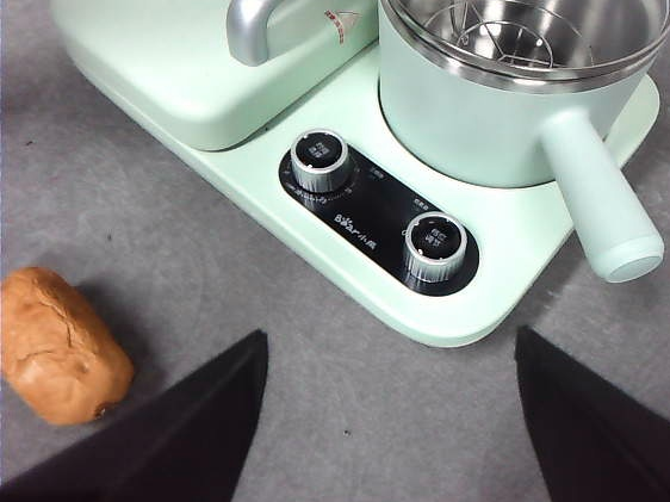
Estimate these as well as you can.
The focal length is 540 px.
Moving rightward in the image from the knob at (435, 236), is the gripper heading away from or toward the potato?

Away from

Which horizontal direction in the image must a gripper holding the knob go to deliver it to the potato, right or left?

Left

